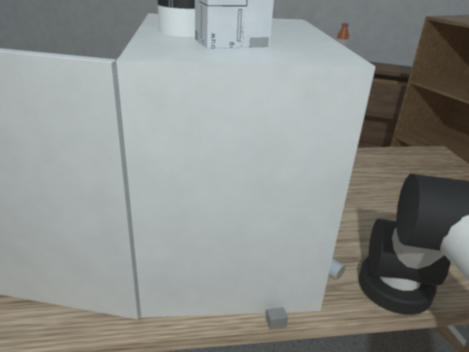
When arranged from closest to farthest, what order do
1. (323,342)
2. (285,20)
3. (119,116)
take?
(119,116)
(285,20)
(323,342)

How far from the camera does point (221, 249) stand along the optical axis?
62.9 cm

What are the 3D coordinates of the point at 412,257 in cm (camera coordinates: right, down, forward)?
(29.2, 13.4, 65.1)

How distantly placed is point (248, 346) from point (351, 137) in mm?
1154

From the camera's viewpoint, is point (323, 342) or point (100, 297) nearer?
point (100, 297)

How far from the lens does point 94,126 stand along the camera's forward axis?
51.0 cm

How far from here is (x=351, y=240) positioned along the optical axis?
2.969 ft

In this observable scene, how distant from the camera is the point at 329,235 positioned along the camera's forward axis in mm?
634

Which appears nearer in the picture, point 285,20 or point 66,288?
point 66,288

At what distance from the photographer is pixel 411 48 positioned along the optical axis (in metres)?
2.785

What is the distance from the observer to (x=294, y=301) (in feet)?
2.304

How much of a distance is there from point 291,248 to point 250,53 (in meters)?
0.308

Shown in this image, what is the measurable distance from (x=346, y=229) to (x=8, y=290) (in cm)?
71.2

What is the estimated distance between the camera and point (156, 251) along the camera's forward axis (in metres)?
0.618

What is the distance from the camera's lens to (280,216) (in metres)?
0.606

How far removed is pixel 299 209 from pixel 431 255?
220 mm

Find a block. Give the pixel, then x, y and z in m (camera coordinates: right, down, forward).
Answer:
[276,318], at (0.071, 0.241, 0.671)

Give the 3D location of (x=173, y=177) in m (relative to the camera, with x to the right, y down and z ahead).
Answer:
(-0.086, 0.002, 0.555)
